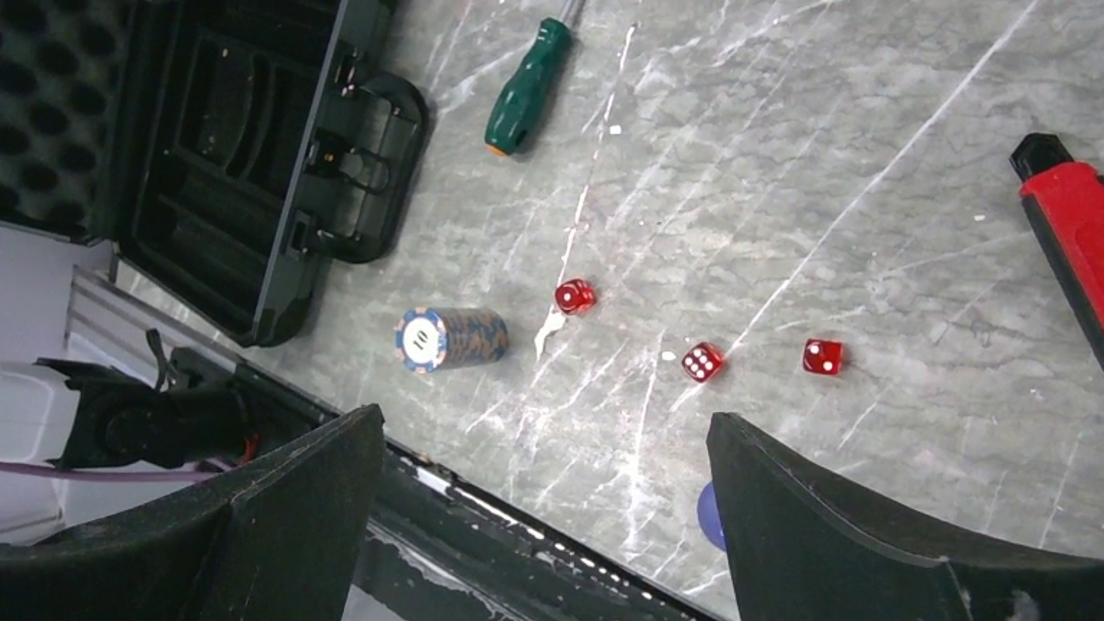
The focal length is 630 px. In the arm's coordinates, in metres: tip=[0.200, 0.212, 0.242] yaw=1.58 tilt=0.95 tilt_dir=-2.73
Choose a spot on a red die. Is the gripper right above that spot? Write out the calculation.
Red die: pixel (701, 360)
Spot straight below the gripper: (755, 368)
Error right in the image ≈ -0.026 m
Error up in the image ≈ 0.004 m
Image right, in the arm's axes = (cos(yaw), sin(yaw)) = (cos(1.58), sin(1.58)) = (-0.009, 1.000)
Image up, in the arm's axes = (-sin(yaw), cos(yaw)) = (-1.000, -0.009)
Move = error right × image right + error up × image up = -0.026 × (-0.009, 1.000) + 0.004 × (-1.000, -0.009) = (-0.004, -0.026) m
Goal = tip + move = (0.200, 0.212) + (-0.004, -0.026) = (0.196, 0.186) m
Distance to move = √((-0.004)² + (-0.026)²) = 0.026 m
Lined up (within 0.02 m)? 0.026 ≥ 0.02, so no
